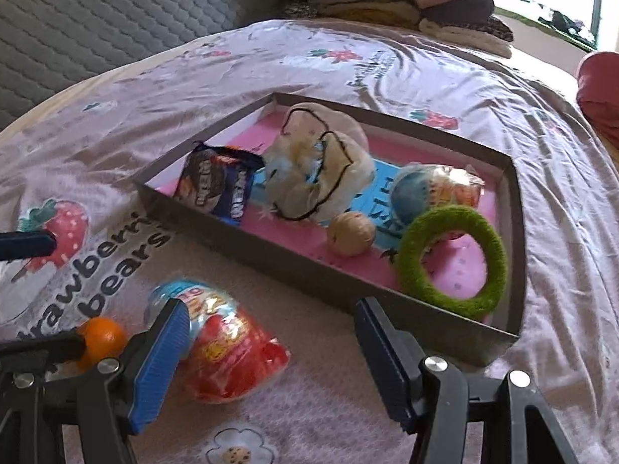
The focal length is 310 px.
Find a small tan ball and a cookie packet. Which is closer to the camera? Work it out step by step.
Small tan ball: pixel (350, 234), depth ~ 19.2 cm
Cookie packet: pixel (222, 183), depth ~ 21.7 cm
Compare the depths: 19.2 < 21.7
Answer: small tan ball
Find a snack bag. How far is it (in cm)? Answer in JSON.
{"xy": [222, 349], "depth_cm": 12.1}
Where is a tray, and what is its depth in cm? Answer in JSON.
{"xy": [428, 319], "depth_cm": 14.6}
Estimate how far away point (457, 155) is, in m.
0.286
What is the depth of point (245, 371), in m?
0.124
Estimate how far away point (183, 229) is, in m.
0.234
